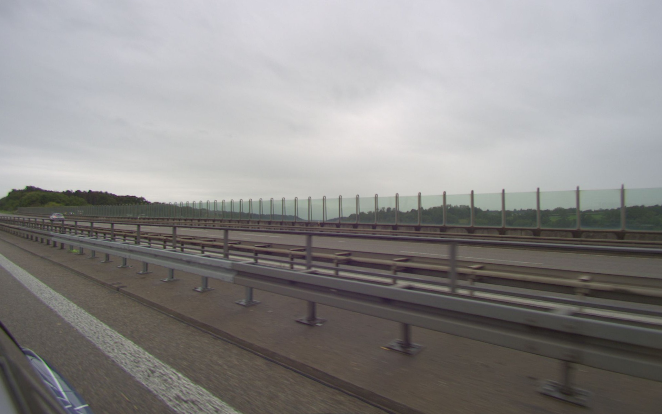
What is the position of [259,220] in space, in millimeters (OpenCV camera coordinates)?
(-7702, 1693, 39809)

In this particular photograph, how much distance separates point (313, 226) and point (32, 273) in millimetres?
25954

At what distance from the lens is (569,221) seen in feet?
66.4

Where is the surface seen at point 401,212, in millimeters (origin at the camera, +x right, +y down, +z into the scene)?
(6093, 480, 27735)

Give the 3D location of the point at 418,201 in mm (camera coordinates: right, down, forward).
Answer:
(7146, -346, 26587)

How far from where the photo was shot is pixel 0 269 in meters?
9.22

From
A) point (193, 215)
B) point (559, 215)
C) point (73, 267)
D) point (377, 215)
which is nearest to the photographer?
point (73, 267)

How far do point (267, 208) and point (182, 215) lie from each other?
21290 millimetres

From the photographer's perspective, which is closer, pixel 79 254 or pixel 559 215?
pixel 79 254

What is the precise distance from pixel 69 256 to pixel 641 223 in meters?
25.9

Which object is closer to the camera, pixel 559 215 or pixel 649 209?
pixel 649 209

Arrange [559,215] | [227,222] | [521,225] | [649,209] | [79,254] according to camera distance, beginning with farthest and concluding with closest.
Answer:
[227,222]
[521,225]
[559,215]
[649,209]
[79,254]

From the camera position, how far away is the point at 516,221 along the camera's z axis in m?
22.1

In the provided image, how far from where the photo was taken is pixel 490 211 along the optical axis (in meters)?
23.2

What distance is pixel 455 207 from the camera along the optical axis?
24.7 metres

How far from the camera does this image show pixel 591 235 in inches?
764

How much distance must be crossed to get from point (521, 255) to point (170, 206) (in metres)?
52.3

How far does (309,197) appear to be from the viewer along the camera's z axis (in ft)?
114

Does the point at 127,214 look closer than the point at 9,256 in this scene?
No

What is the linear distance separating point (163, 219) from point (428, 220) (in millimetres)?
46174

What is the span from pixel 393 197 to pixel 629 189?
570 inches

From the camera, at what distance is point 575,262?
44.1 ft

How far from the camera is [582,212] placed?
19822 mm
